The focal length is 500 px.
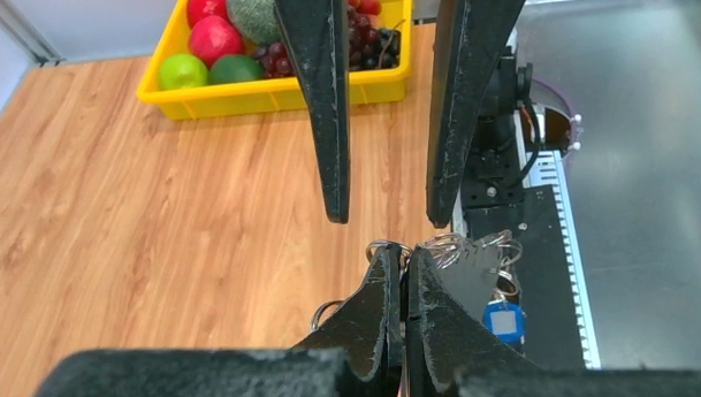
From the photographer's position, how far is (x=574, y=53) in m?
0.65

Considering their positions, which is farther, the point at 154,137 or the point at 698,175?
the point at 154,137

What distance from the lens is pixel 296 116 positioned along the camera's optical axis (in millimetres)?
698

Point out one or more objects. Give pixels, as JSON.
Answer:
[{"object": "dark flat key", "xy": [479, 270]}, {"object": "blue tag", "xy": [503, 322]}]

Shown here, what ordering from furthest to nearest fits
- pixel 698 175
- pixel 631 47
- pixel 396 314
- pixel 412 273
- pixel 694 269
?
pixel 631 47 > pixel 698 175 > pixel 694 269 > pixel 412 273 > pixel 396 314

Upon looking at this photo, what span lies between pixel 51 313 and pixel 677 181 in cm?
72.3

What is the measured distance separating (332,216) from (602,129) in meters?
0.53

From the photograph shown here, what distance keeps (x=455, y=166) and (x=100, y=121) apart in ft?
2.55

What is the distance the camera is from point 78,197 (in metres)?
0.71

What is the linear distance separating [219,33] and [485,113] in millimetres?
420

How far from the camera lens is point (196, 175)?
68.1cm

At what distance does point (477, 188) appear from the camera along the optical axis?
0.55 m

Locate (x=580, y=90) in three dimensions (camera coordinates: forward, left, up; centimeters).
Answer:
(60.7, -29.5, 13.9)

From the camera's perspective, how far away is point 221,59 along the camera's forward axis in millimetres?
710

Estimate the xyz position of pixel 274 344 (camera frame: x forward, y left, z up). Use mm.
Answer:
(521, 76, -150)

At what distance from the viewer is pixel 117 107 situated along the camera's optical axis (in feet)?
2.62

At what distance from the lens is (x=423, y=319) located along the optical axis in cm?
9.1
